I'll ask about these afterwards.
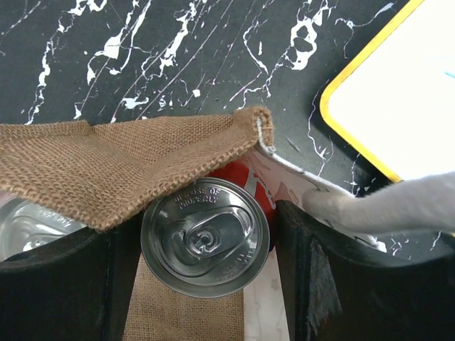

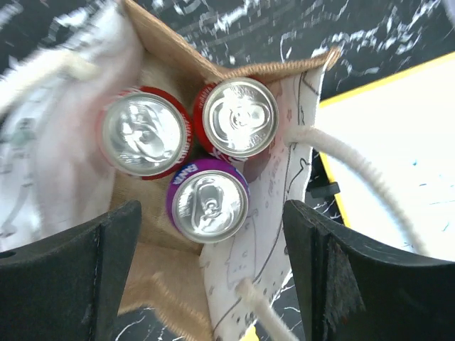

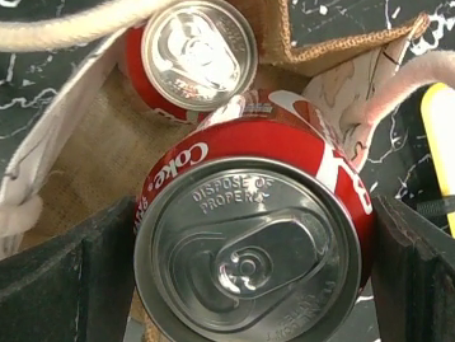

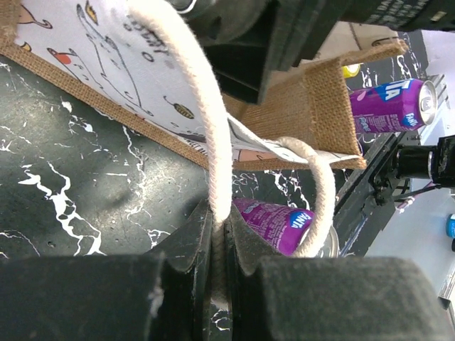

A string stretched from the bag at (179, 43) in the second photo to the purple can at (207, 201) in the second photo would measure 10.4 centimetres.
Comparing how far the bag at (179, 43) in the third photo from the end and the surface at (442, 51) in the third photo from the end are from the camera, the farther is the surface at (442, 51) in the third photo from the end.
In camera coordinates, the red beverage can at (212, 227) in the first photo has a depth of 12.3 centimetres.
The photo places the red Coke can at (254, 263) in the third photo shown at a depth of 11.8 centimetres.
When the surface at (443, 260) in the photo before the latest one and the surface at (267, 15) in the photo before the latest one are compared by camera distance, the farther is the surface at (267, 15) in the photo before the latest one.
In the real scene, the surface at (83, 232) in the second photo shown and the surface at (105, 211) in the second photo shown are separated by 20.3 centimetres, point to point.
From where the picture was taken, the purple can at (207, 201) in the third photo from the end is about 19.8 centimetres away.
